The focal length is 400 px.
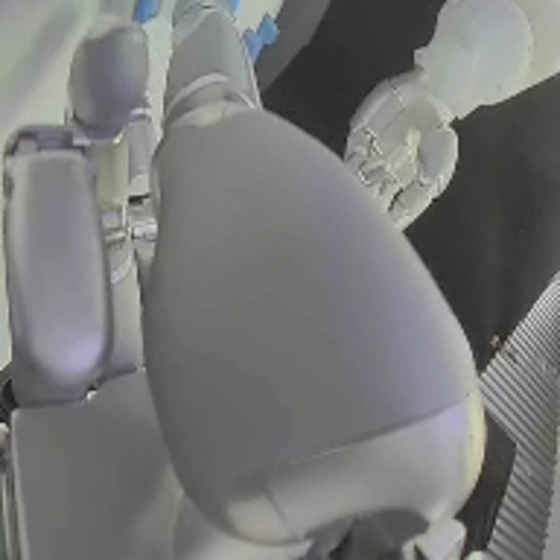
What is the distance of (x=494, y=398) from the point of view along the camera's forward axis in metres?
1.358

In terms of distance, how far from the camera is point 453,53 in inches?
13.62

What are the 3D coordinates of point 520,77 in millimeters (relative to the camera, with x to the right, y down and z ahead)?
(244, -140, 333)

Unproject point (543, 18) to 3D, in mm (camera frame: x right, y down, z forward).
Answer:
(277, -184, 316)

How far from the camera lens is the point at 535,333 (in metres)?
1.625

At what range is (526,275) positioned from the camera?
1.154 metres

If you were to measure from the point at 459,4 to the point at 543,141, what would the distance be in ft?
2.690

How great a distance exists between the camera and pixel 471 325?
1.254 metres

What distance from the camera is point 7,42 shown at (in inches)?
3.65

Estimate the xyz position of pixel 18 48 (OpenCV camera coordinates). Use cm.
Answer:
(-8.5, -5.6, 9.9)

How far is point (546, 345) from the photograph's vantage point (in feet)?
5.490

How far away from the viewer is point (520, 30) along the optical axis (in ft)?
1.027

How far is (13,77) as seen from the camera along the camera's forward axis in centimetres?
10.5
